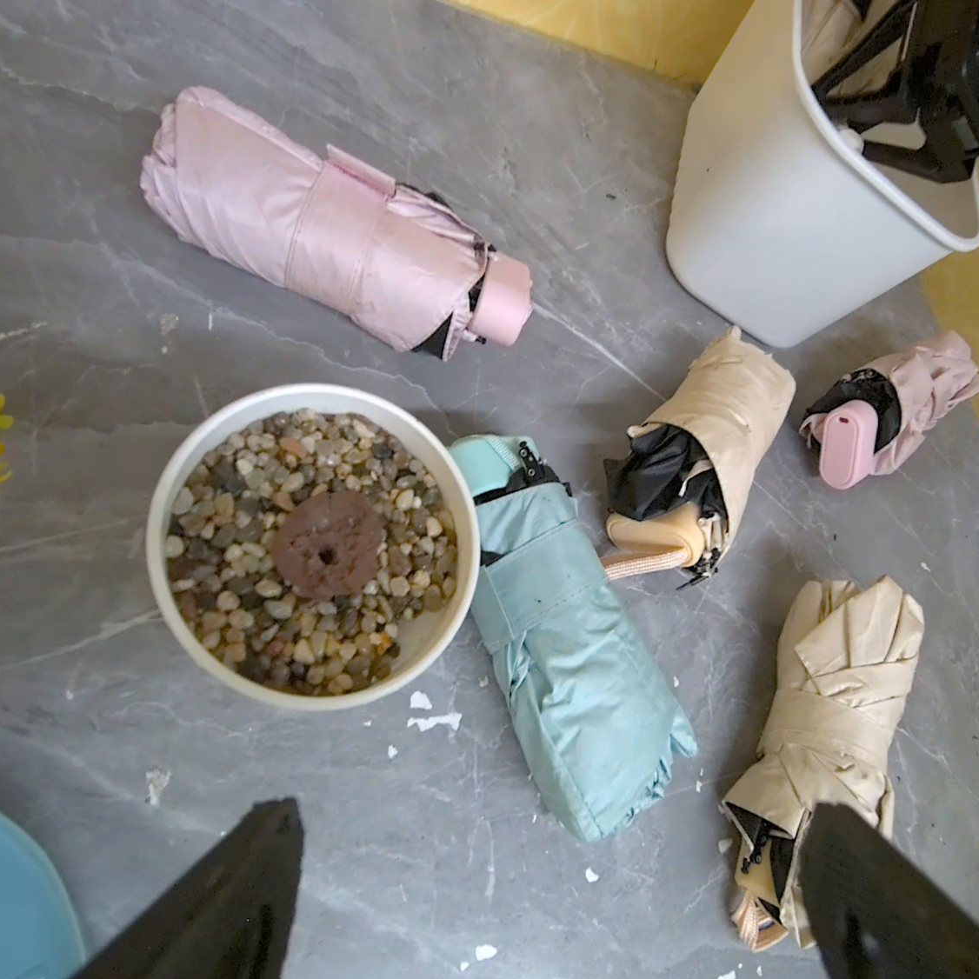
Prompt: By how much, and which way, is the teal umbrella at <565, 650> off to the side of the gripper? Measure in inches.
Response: 0.3 in to the right

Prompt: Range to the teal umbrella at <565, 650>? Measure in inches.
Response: 9.4 in

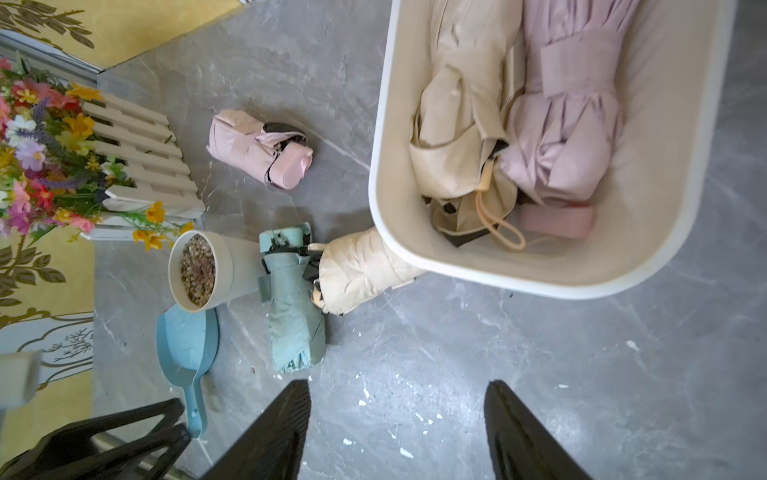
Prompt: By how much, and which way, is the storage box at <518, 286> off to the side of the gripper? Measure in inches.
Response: 2.6 in to the right

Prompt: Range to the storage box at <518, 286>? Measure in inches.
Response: 5.7 in

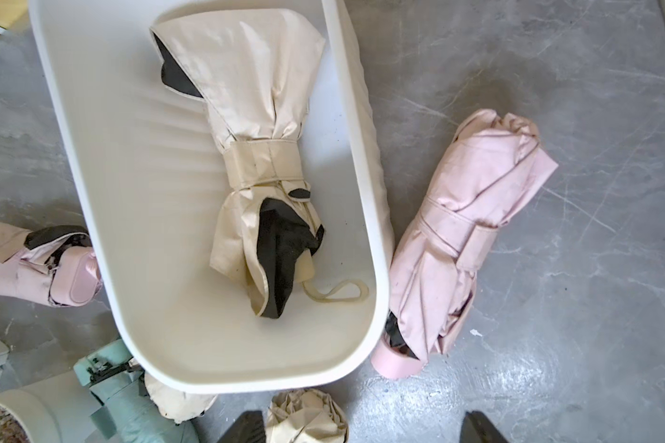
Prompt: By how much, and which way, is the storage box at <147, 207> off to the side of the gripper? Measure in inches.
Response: 5.4 in to the left

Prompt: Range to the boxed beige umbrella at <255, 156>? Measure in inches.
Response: 9.1 in

